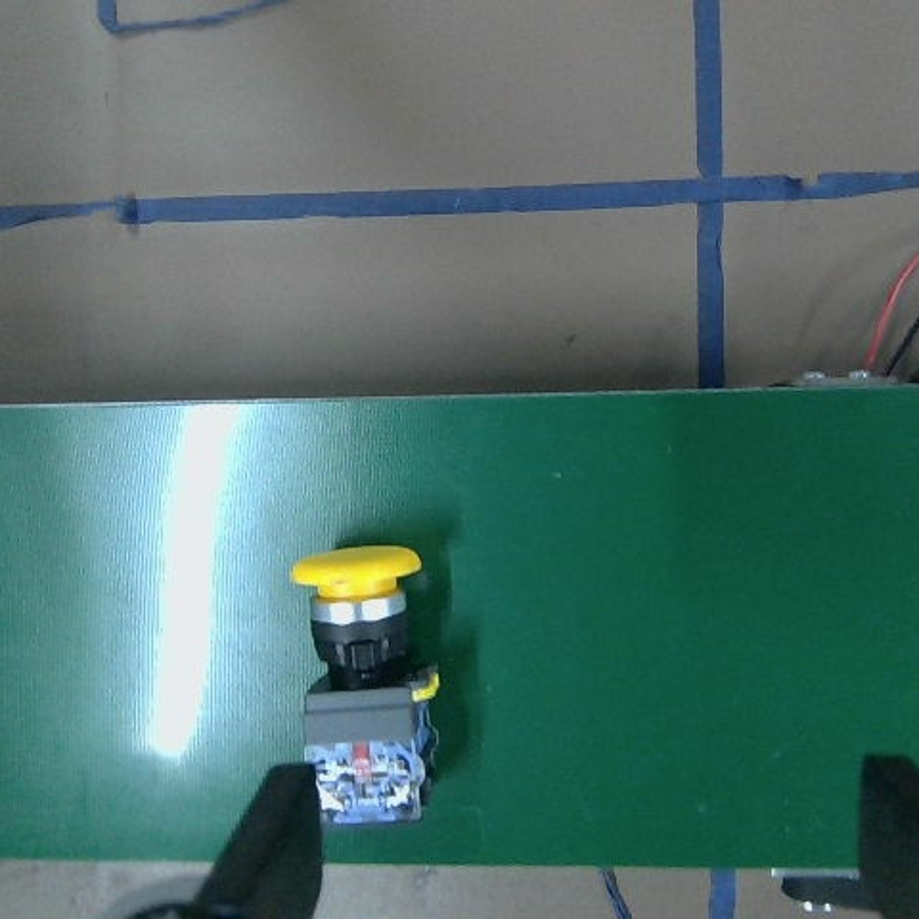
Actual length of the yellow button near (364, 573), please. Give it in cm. about 3.7 cm
